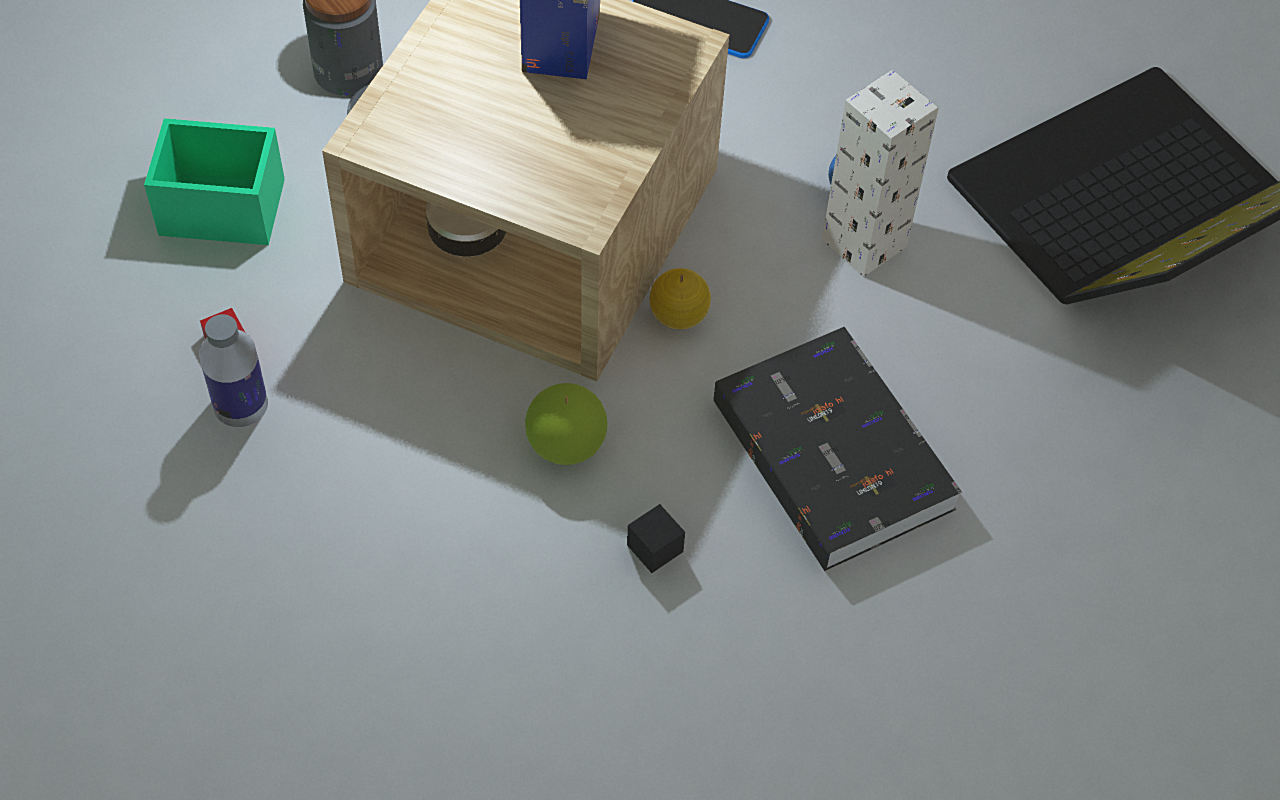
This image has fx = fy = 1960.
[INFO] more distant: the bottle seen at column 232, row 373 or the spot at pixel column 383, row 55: The spot at pixel column 383, row 55
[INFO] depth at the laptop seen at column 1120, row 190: 215 cm
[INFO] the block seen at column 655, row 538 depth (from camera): 186 cm
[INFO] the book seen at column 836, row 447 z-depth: 193 cm
